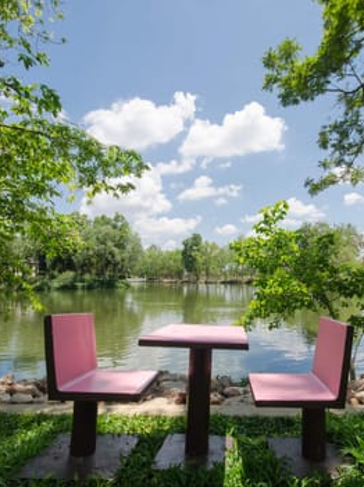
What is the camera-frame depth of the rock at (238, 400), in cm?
354.7
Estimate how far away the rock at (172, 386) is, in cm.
431.6
